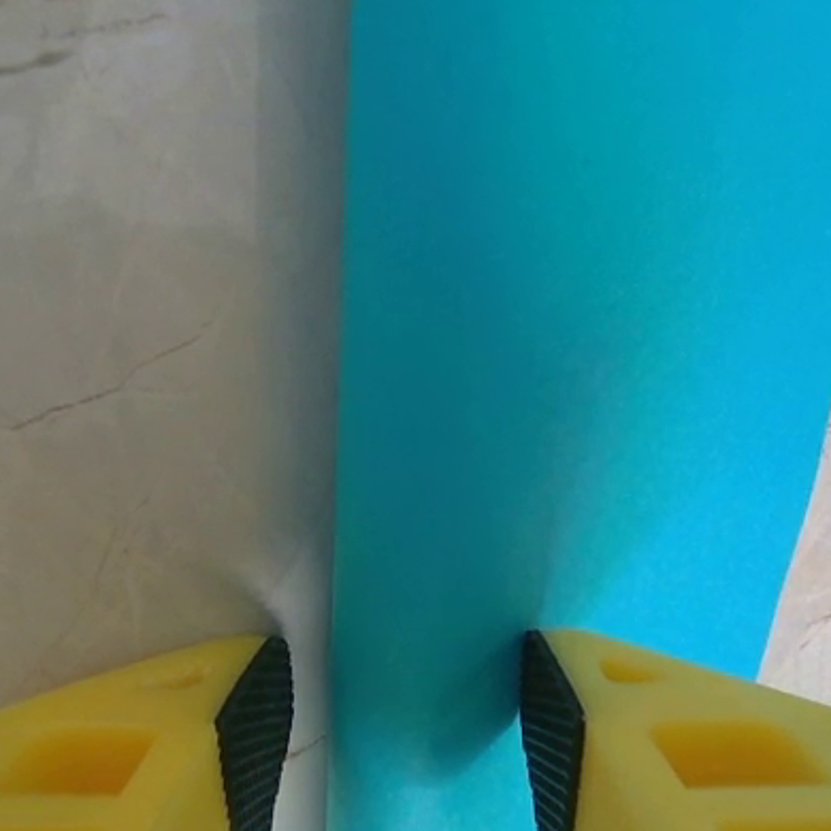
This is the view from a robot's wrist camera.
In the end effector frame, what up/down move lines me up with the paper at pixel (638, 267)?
0.040 metres up
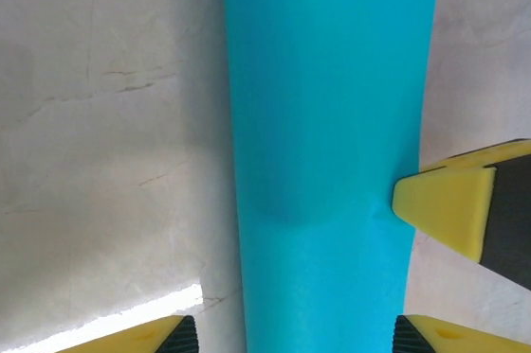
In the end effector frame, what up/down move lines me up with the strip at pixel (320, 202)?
0.014 metres up
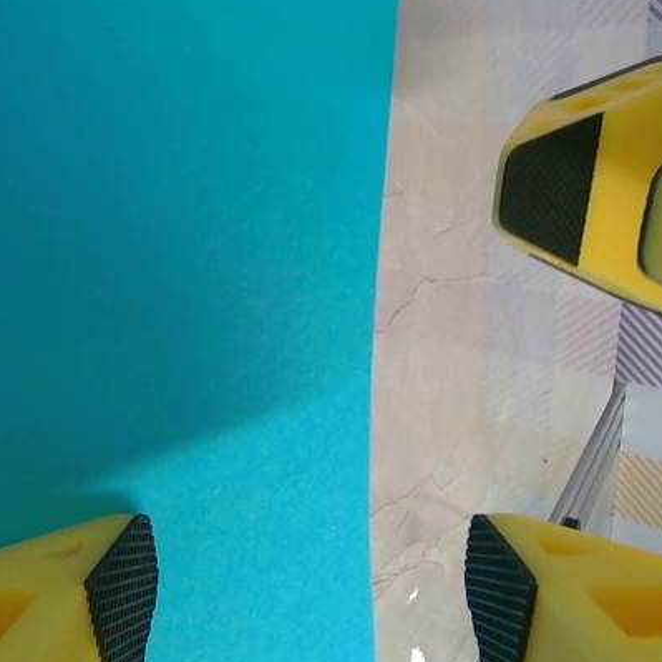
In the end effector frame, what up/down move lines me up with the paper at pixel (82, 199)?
0.039 metres up
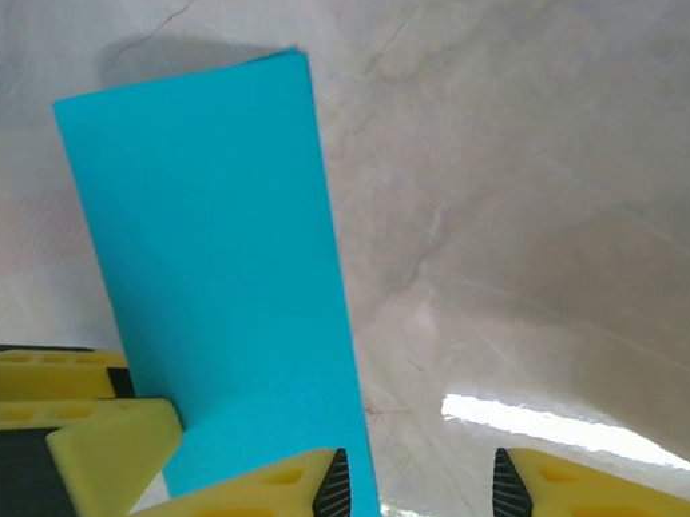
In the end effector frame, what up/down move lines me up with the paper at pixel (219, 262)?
0.010 metres up
